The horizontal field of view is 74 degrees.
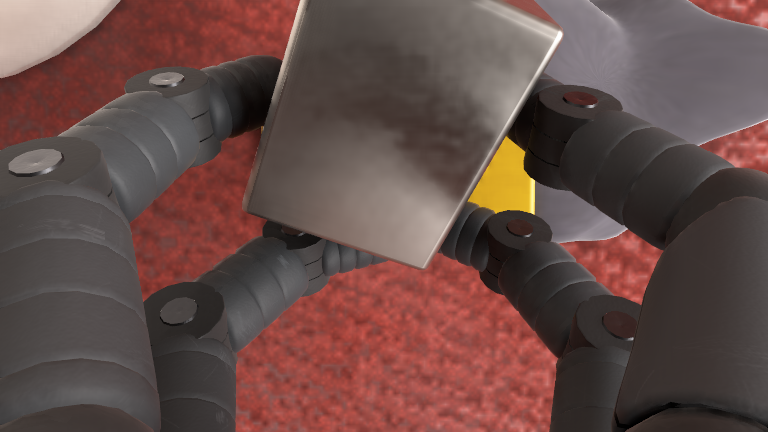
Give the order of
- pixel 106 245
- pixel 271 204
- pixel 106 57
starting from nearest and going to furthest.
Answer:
pixel 106 245 → pixel 271 204 → pixel 106 57

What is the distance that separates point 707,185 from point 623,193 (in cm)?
1.3

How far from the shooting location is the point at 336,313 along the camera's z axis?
0.643ft

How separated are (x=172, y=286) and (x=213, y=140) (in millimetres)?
32

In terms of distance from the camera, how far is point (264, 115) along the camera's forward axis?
0.373 ft

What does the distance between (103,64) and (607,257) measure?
0.653ft

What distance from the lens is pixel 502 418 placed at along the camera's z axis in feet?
0.666

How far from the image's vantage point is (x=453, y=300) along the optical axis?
0.196 meters

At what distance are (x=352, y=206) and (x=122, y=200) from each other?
44 mm

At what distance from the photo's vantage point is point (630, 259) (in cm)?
19.5

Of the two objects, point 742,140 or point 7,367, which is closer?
point 7,367

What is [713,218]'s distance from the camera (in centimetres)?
7.0

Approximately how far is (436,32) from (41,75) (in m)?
0.163

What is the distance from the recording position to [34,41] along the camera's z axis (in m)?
0.162

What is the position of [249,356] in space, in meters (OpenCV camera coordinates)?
(-0.052, 0.055, 0.198)

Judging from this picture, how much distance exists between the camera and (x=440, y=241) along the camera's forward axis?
0.114 m

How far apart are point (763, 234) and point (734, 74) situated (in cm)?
12.1

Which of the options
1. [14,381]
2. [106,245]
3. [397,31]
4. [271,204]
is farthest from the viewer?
[271,204]

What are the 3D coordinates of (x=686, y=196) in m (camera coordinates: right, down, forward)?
(0.047, -0.003, 0.079)

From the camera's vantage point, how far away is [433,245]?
4.50 inches

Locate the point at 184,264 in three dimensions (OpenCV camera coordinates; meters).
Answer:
(-0.075, 0.018, 0.193)

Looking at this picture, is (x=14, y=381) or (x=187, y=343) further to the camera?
(x=187, y=343)

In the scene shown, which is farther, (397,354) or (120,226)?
(397,354)
